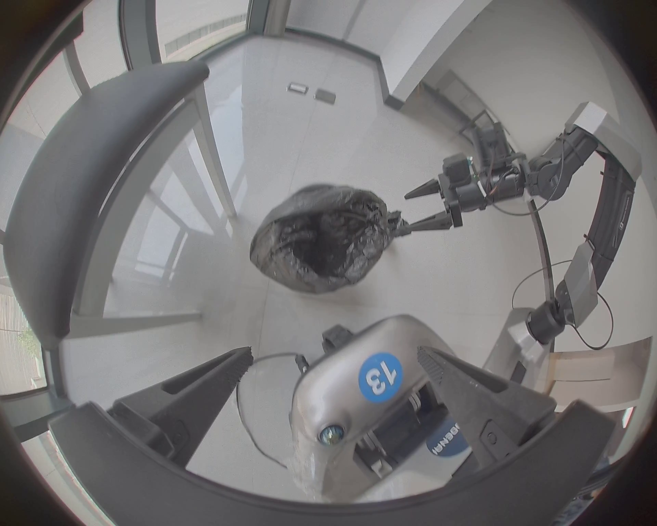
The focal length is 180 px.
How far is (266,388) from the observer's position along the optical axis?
44.2cm

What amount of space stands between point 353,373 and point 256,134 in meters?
0.89

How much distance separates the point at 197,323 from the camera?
0.42 meters

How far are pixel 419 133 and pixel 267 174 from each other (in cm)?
117.7

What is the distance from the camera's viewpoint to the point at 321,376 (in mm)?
295

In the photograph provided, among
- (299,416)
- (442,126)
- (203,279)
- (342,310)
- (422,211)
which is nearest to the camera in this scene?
(299,416)

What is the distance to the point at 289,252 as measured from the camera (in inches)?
12.32

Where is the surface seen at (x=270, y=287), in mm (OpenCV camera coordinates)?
(-175, 71, 516)

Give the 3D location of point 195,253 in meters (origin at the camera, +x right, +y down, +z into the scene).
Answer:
(-0.404, -0.034, 0.463)

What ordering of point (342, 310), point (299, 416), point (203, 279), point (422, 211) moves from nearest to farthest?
point (299, 416) → point (203, 279) → point (342, 310) → point (422, 211)

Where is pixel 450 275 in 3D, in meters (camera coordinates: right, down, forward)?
(0.615, 0.054, 0.786)

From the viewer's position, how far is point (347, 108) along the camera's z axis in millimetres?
832

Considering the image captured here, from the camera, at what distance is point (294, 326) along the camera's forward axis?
51.4 centimetres

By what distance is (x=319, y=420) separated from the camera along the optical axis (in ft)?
0.82

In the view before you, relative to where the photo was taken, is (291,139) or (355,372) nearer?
(355,372)

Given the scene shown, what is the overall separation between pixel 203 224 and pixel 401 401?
0.71m

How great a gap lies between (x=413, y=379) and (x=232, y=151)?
2.975ft

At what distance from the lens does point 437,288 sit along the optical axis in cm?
73.5

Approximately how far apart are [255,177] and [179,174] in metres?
0.29

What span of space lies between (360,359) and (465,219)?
1.16m

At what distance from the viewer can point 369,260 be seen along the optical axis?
356 mm

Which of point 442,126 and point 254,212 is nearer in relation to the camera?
point 254,212

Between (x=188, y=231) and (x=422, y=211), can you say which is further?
(x=422, y=211)
